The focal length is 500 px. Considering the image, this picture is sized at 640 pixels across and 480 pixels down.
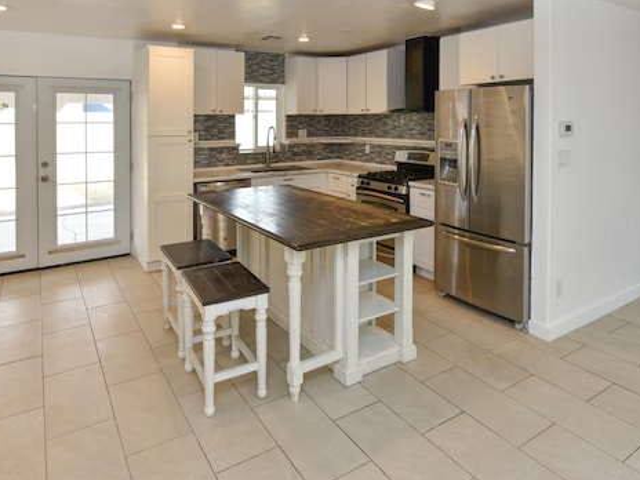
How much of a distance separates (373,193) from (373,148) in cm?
142

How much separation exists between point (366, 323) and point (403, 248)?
0.73 m

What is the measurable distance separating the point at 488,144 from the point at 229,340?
2.36 metres

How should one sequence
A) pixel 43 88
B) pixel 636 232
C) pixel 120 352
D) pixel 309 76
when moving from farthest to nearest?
pixel 309 76
pixel 43 88
pixel 636 232
pixel 120 352

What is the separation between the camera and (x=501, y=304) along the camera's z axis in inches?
150

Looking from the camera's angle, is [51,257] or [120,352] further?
[51,257]

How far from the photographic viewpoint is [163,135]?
512 cm

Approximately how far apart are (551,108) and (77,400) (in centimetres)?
345

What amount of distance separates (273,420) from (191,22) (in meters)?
3.50

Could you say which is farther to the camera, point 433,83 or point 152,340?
point 433,83

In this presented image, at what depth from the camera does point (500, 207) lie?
146 inches

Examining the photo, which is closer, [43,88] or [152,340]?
[152,340]

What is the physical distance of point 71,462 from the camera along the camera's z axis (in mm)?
2371

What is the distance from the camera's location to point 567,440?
95.9 inches

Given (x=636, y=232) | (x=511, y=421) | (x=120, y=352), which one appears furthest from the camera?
(x=636, y=232)

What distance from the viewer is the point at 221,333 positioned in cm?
334

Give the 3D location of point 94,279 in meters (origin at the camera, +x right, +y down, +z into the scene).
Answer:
(-2.20, 0.38, 5.02)

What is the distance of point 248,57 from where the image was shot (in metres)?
6.21

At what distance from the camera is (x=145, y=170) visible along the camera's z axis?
513 centimetres

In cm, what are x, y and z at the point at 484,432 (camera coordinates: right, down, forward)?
(82, 95, 252)

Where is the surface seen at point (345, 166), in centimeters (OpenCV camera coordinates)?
(36, -103, 690)

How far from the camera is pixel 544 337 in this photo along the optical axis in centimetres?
355

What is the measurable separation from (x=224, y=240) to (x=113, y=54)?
7.50 ft
